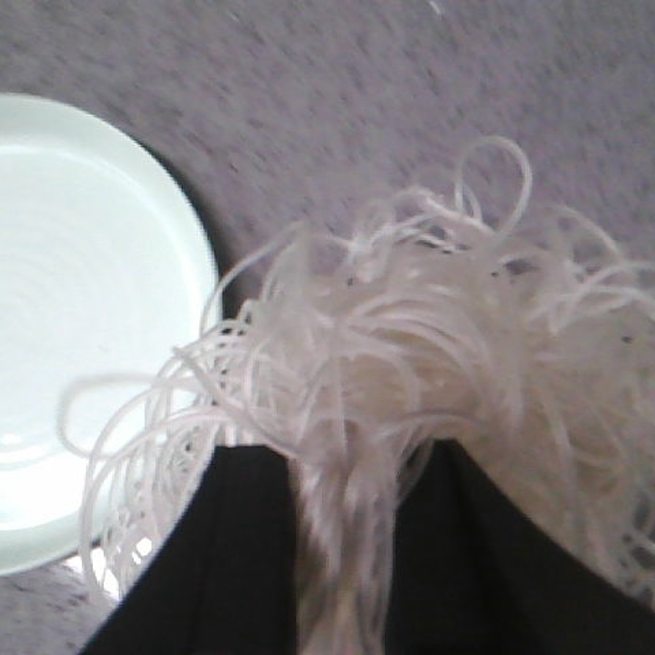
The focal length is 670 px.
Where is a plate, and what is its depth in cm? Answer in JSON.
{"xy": [51, 259], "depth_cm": 27.9}
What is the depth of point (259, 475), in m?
0.10
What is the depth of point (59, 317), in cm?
27.3
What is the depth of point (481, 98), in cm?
29.9
